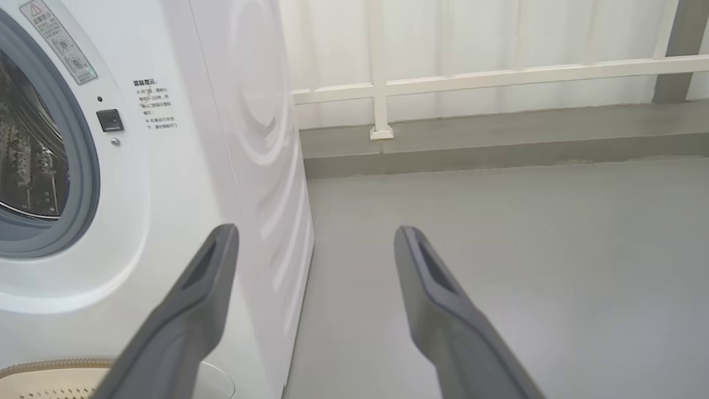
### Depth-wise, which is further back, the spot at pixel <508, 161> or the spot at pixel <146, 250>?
the spot at pixel <508, 161>

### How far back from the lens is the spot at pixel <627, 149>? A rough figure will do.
1173mm

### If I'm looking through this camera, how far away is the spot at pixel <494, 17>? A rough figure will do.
1199mm

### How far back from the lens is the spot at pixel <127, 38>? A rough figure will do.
311mm

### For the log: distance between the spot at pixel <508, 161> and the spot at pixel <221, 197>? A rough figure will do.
994mm

